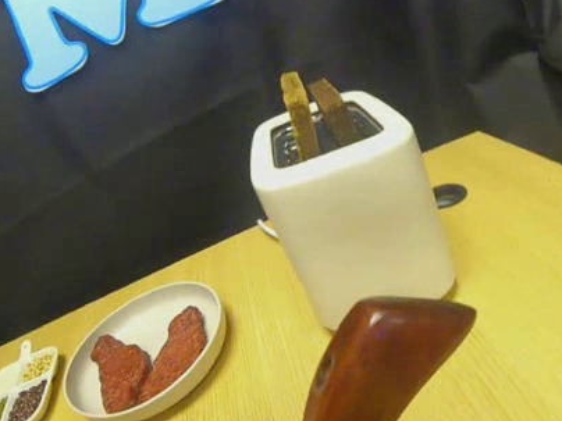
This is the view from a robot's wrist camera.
Measure how far pixel column 518, row 39 and pixel column 509, row 293 are from each other. Give it in mm. Somewhere around 603 mm.
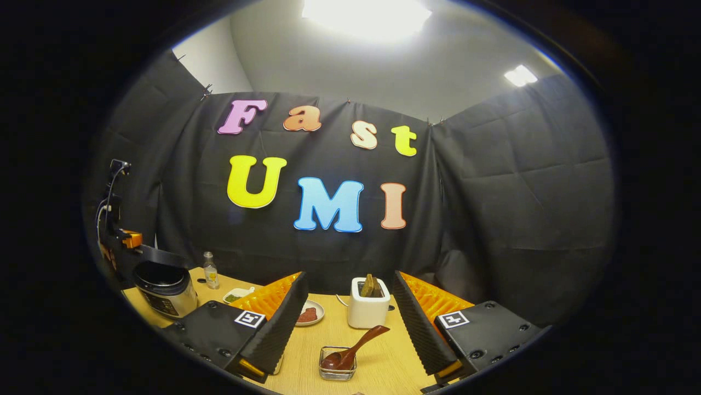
Measure how far pixel column 234, row 186 and pixel column 356, row 212 are from each other. Give it in mm. Somewhere around 708 mm.
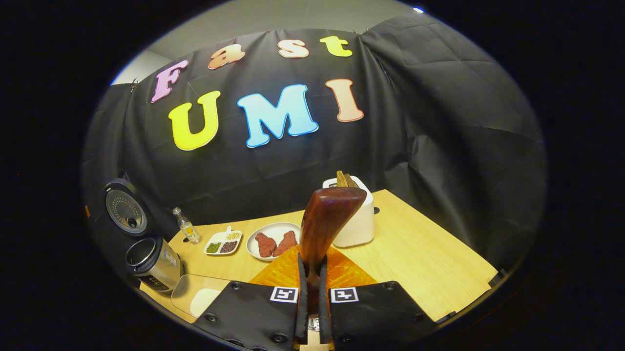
Measure how far pixel column 320, row 234 and pixel column 244, row 268 are from each other. Give it in mm. Somewhere around 448 mm.
